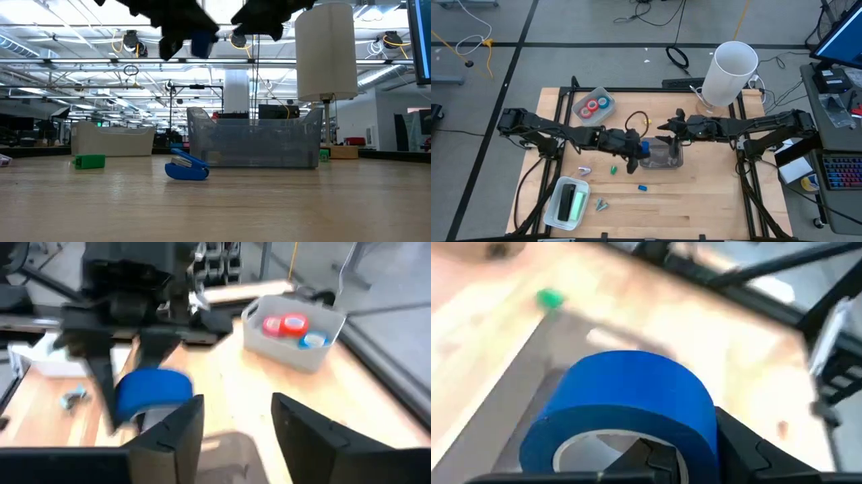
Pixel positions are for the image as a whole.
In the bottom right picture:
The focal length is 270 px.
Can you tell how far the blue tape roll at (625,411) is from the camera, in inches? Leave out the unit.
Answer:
2.8
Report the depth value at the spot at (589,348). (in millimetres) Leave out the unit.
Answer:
307
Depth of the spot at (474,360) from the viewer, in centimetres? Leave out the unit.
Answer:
30.4
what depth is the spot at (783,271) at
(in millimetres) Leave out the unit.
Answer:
476
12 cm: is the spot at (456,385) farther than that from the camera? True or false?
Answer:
True
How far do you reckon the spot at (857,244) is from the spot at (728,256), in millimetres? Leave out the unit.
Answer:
275
